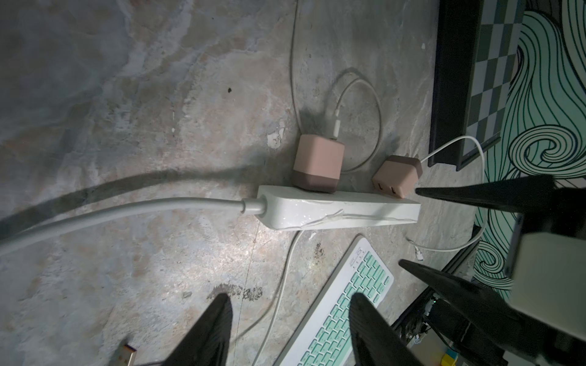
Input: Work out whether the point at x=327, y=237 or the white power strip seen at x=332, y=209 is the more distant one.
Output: the point at x=327, y=237
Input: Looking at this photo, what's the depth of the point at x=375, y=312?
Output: 80 mm
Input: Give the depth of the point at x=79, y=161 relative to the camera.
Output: 118 mm
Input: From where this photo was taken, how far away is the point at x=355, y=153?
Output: 241 mm
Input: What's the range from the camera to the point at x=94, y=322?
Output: 139 mm
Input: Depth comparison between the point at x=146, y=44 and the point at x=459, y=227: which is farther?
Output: the point at x=459, y=227
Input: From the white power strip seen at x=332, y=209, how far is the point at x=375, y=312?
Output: 108 mm
